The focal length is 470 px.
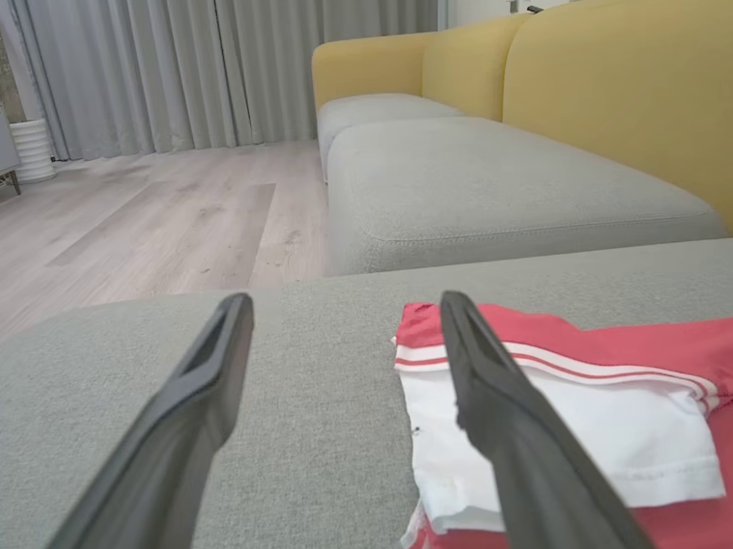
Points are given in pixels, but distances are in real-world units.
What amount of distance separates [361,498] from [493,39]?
1.76 meters

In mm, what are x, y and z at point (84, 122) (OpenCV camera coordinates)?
(-2134, -1158, 3414)

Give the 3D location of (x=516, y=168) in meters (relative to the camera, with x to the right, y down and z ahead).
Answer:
(0.259, -0.185, 0.826)

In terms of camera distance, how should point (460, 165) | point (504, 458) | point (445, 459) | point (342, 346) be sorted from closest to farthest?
point (504, 458)
point (445, 459)
point (342, 346)
point (460, 165)

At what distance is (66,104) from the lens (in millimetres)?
3353

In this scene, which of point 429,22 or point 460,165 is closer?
point 460,165

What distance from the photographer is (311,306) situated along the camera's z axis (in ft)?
1.30

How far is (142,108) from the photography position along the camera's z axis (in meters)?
3.44

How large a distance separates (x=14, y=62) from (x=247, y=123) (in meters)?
1.66

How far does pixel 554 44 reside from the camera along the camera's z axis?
1.25 metres

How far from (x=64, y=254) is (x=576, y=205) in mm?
1670

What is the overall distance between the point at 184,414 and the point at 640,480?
193mm

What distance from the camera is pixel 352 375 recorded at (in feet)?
0.97

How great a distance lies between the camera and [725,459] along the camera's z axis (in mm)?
201

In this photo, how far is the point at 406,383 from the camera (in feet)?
0.88

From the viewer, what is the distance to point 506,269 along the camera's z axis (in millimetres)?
439

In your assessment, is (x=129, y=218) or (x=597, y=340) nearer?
(x=597, y=340)
